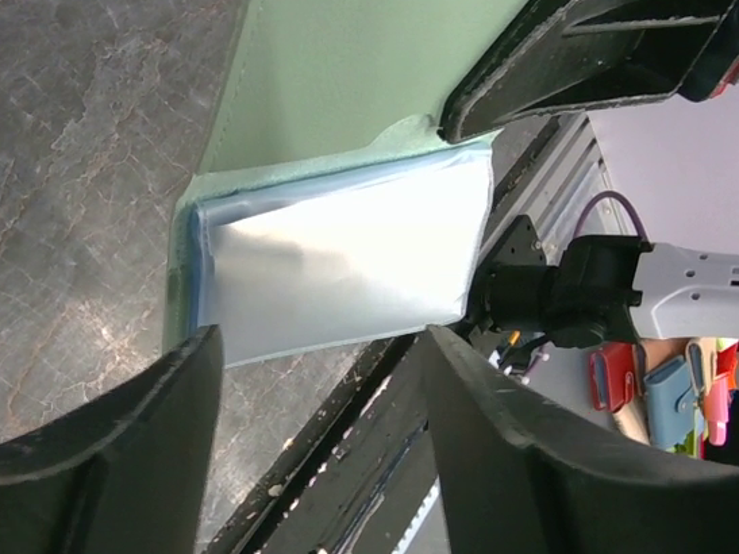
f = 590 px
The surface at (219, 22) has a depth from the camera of 37cm.
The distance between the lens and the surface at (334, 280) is 16cm.
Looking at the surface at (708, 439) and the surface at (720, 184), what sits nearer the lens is the surface at (720, 184).
